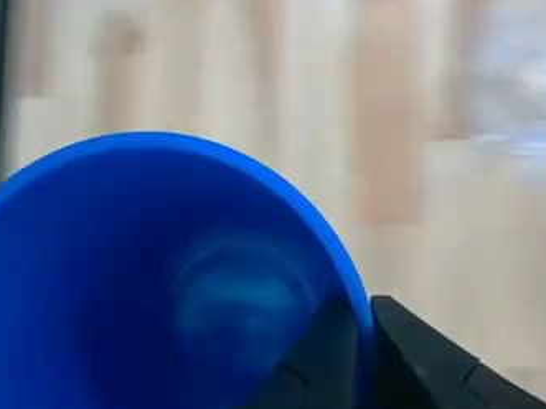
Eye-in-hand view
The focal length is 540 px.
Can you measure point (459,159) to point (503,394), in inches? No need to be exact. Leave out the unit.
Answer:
10
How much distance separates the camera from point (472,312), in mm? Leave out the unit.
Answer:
287
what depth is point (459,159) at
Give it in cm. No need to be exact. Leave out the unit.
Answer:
30
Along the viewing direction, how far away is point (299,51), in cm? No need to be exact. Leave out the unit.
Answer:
34
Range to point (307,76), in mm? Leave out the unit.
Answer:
332
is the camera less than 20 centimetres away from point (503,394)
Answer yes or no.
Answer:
Yes.
